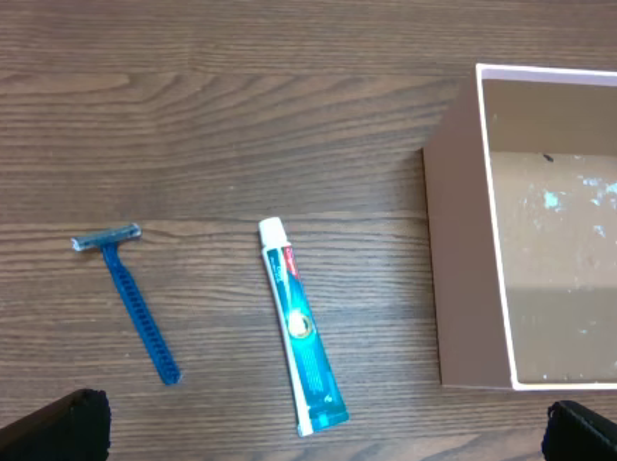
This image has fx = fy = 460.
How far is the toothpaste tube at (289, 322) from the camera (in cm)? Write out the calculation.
Physical span ≈ 13.5 cm
Edge pixels: (259, 233), (325, 428)
Apparent span = √((325 - 259)² + (428 - 233)²) = 206 px
Depth = focal length · physical span / apparent span = 460 · 13.5 / 206 = 30.1 cm
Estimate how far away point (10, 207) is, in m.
0.316
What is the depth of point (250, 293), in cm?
31.9
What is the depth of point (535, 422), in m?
0.317
